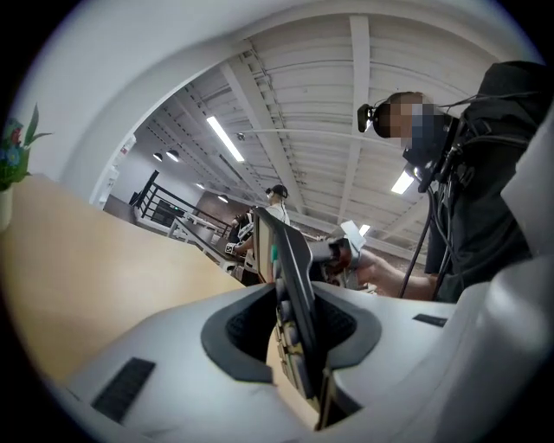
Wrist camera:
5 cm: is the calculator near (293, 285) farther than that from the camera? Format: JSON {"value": true}
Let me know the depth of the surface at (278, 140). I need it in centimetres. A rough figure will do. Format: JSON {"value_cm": 243}
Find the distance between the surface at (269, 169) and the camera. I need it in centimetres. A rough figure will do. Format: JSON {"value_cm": 359}
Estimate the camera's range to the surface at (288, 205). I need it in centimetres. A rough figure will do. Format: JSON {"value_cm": 472}
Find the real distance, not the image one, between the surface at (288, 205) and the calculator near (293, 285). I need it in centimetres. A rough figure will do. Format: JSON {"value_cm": 466}
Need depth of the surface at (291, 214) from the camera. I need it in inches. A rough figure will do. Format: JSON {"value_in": 191}
